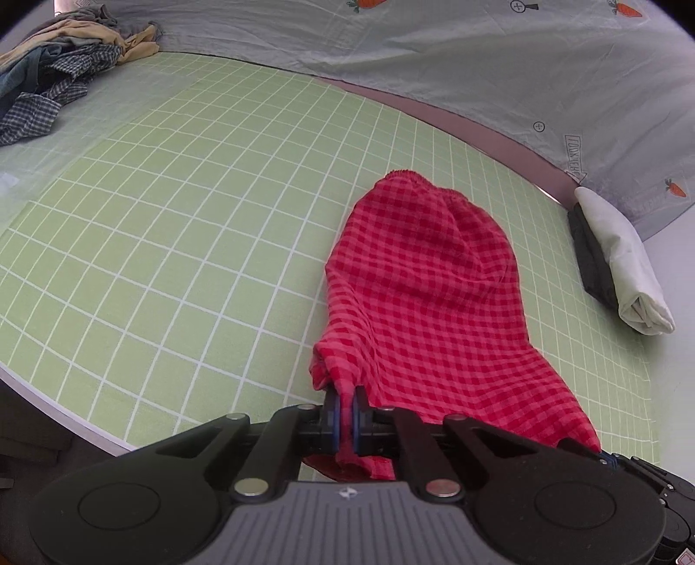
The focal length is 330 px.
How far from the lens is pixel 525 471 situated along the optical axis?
0.061 m

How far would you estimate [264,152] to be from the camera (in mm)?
377

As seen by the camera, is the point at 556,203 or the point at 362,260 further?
the point at 556,203

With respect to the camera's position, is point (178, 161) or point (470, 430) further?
point (178, 161)

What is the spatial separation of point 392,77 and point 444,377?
58.2 centimetres

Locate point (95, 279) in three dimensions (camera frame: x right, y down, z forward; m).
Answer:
(-0.237, -0.037, 0.236)

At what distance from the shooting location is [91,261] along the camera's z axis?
0.242 m

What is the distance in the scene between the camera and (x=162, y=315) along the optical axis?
0.248 meters

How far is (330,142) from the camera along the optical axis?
43.0 centimetres

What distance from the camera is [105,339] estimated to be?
22.0cm

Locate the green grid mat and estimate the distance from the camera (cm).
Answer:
(173, 217), 29.3 cm

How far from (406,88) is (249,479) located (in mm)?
701

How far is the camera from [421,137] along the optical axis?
529 mm

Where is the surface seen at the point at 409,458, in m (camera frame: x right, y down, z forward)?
(0.015, 0.034, 0.072)

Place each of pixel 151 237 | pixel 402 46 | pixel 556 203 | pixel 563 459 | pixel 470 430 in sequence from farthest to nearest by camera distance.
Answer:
1. pixel 556 203
2. pixel 402 46
3. pixel 151 237
4. pixel 470 430
5. pixel 563 459

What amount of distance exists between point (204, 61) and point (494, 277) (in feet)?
2.283

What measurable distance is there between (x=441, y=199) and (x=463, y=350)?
172mm

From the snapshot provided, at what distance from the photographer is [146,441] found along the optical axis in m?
0.201
